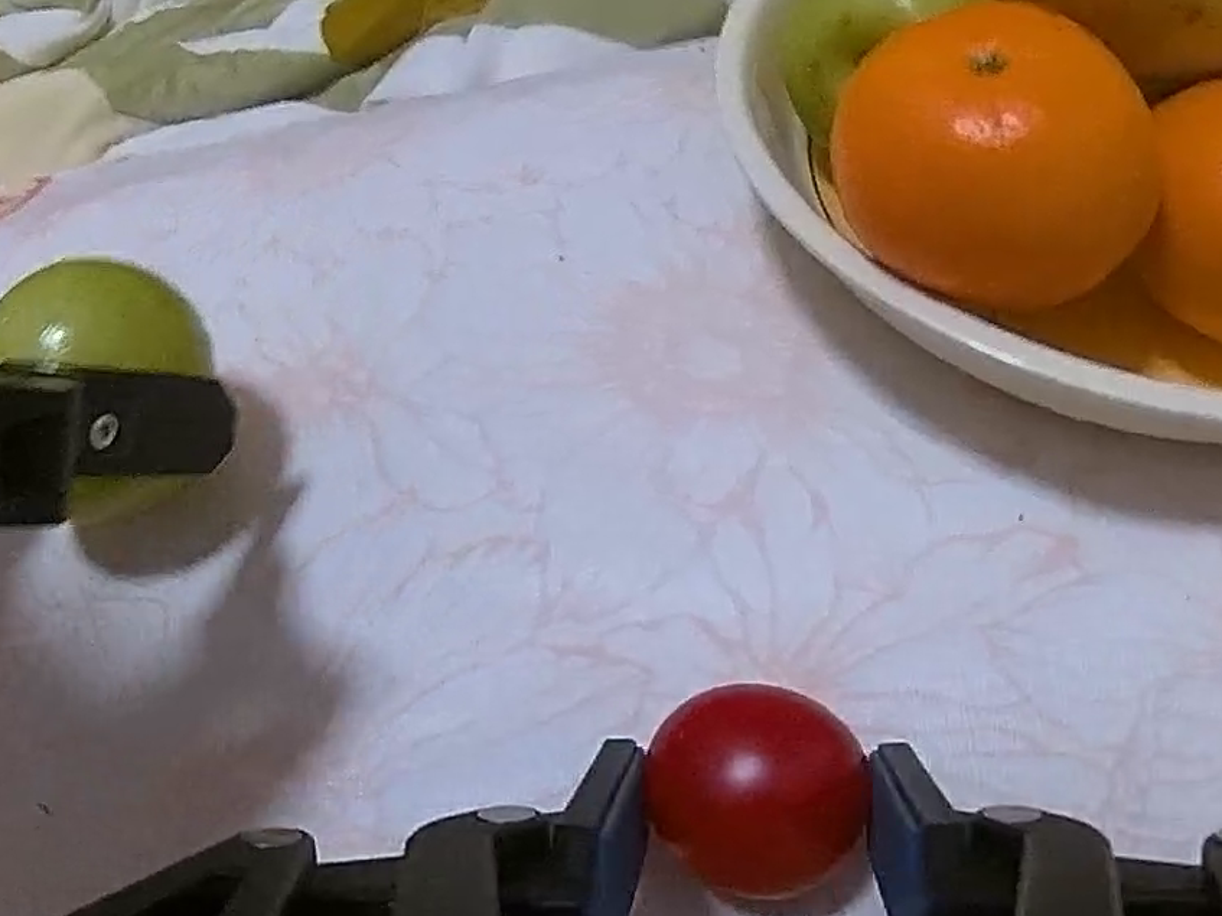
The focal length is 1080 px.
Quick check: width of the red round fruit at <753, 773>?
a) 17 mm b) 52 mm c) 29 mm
c
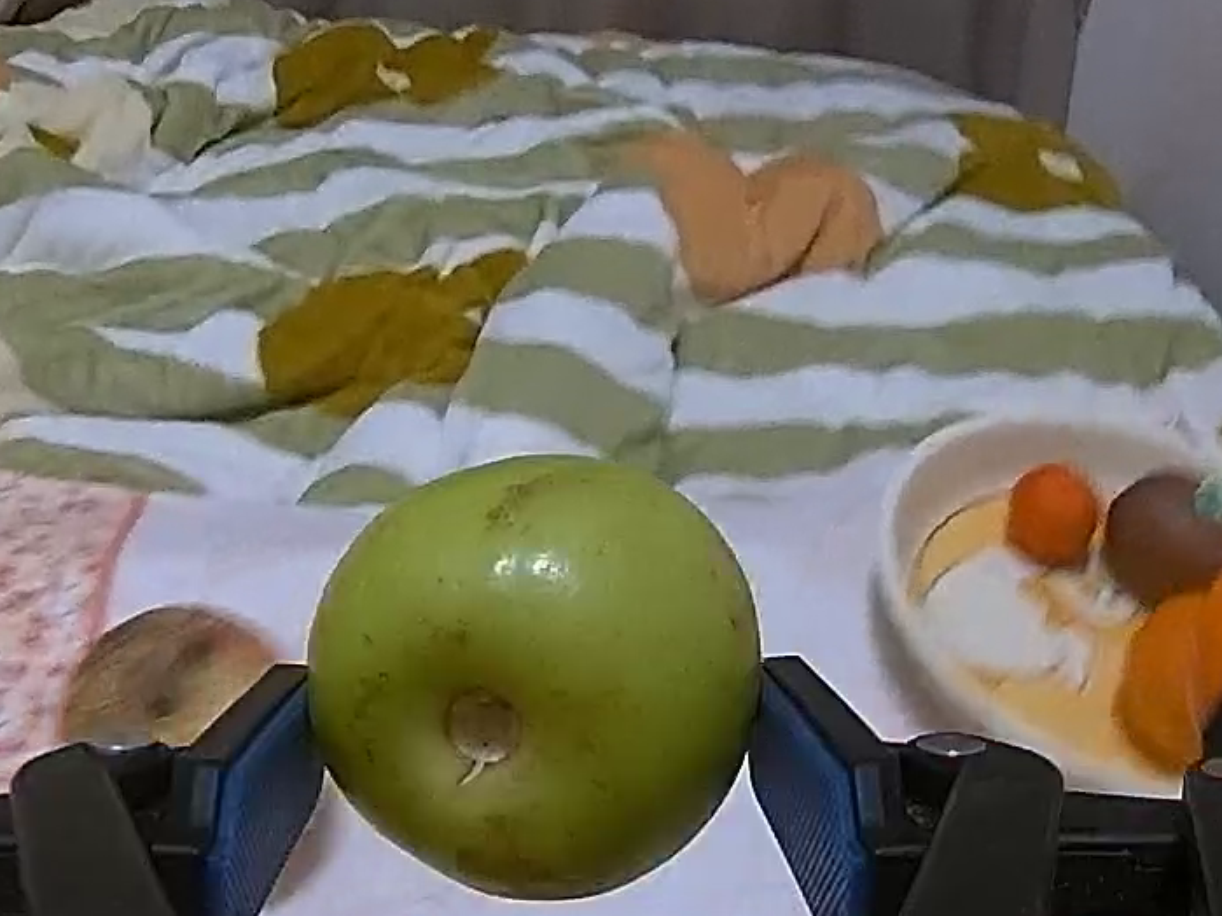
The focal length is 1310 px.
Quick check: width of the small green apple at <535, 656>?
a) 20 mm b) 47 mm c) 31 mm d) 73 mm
b
